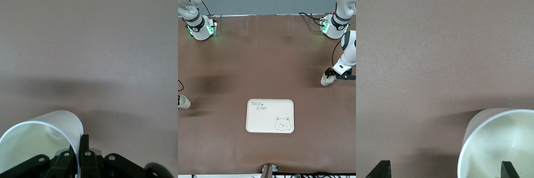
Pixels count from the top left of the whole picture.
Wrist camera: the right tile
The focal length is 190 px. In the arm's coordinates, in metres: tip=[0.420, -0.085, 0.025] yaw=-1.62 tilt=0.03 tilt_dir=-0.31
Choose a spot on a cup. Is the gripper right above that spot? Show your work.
Cup: at (524, 147)
Where the gripper would land: (447, 157)
Offset right in the picture ≈ 0.075 m
Offset up in the picture ≈ 0.014 m
Picture right, in the arm's axes = (cos(yaw), sin(yaw)) = (cos(-1.62), sin(-1.62)) = (-0.049, -0.999)
Picture up, in the arm's axes = (-sin(yaw), cos(yaw)) = (0.999, -0.049)
Move = offset right · picture right + offset up · picture up = 0.075 · (-0.049, -0.999) + 0.014 · (0.999, -0.049) = (0.010, -0.076) m
New position = tip + move = (0.420, -0.085) + (0.010, -0.076) = (0.430, -0.161) m
Distance to move = √(0.010² + (-0.076)²) = 0.077 m
Lined up (within 0.02 m)? 0.077 ≥ 0.02, so no
